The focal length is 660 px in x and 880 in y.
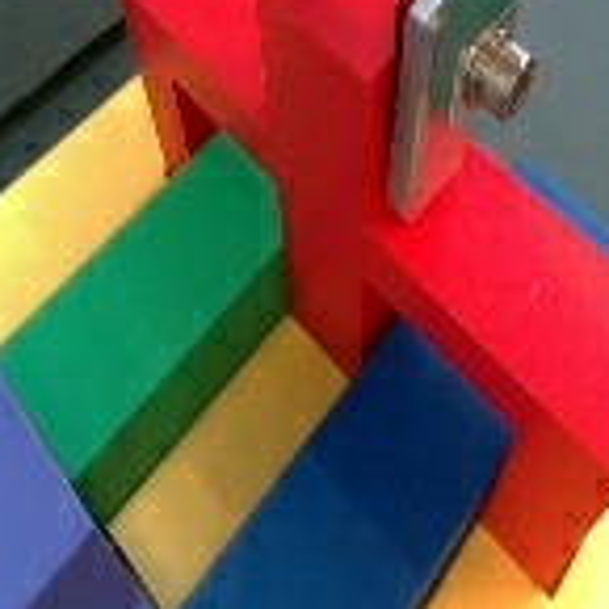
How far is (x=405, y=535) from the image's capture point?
0.504 ft

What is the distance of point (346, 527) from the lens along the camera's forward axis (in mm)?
155

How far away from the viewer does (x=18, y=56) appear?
306mm

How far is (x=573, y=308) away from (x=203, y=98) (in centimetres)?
9.9

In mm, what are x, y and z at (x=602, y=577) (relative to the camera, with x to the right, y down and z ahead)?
(78, 53, 173)

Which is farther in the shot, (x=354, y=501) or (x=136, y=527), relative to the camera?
(x=136, y=527)

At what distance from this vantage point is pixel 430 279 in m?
0.133

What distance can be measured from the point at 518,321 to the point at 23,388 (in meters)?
0.121

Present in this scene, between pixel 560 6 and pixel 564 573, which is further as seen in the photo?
pixel 560 6

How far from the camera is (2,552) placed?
0.345ft

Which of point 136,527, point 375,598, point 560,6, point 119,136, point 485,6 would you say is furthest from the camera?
point 560,6

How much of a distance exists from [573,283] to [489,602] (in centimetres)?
7.2

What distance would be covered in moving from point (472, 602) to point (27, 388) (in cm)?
12.1

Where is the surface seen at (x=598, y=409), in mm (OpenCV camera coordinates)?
(55, 15, 122)

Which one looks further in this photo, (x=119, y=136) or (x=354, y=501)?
(x=119, y=136)

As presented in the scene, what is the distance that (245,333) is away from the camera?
7.59 inches

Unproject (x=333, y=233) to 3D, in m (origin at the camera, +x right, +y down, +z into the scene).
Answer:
(0.007, -0.013, 0.152)

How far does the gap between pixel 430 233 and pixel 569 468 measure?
0.044 meters

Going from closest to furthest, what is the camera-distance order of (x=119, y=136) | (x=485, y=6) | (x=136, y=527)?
(x=485, y=6), (x=136, y=527), (x=119, y=136)

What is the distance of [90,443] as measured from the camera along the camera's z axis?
0.536ft

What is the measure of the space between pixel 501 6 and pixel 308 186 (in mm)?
55

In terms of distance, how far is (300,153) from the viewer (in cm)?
14.4

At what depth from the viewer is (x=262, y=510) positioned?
0.516ft
